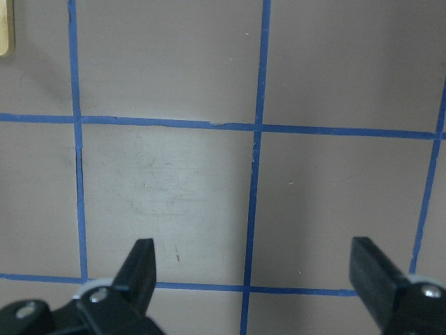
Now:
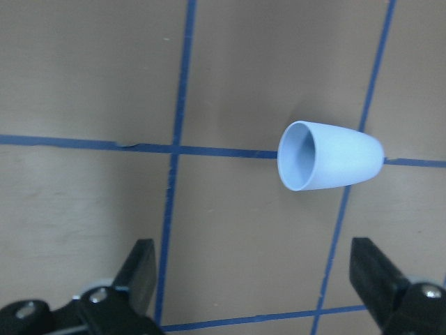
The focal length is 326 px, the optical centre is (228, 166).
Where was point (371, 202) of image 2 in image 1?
out of view
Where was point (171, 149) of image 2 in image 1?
[254, 127]
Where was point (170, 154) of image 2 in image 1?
[254, 131]
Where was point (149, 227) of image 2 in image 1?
[238, 195]
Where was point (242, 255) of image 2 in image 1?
[321, 227]
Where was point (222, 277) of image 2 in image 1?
[303, 246]
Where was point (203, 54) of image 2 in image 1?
[281, 43]
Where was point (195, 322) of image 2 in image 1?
[279, 287]
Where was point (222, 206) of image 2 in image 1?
[301, 178]
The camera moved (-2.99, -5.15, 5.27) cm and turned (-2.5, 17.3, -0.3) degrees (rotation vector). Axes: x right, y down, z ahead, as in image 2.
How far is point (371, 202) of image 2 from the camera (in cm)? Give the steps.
Same point in image 1: out of view, so can't triangulate
Depth ≈ 46.2 cm
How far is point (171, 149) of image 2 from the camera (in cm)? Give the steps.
Same point in image 1: (254, 127)
Lens distortion: small
With the camera's turn undone = (254, 127) rotated by (2.5, -17.3, 0.3) degrees = (154, 111)
Shift in y = 111 - 149 = -38 px
Pixels from centre = 111 - 166 = -55 px
Depth = (focal length · move down - pixels from centre · move ahead) / shift = (326 · (-5.15) - (-55) · 5.27) / (-38) = (-1678.9 - (-289.85)) / (-38) = -1389.05 / (-38) = 36.6 cm
